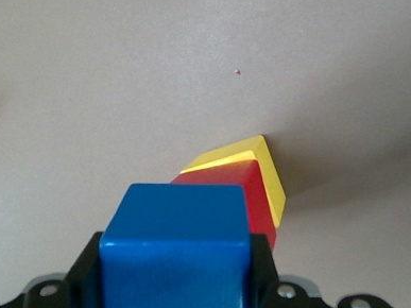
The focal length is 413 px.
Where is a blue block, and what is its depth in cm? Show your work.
Pixel: (176, 270)
Edge pixels: (101, 271), (248, 271)
Span in pixels = 248 - 101 = 147 px
Real span ≈ 4.7 cm
Distance = focal length · real span / span in pixels = 413 · 4.7 / 147 = 13.2 cm
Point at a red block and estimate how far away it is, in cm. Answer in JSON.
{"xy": [261, 206], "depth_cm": 21.6}
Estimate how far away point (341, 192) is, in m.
0.28
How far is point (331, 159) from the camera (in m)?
0.28
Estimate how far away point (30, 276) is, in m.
0.36
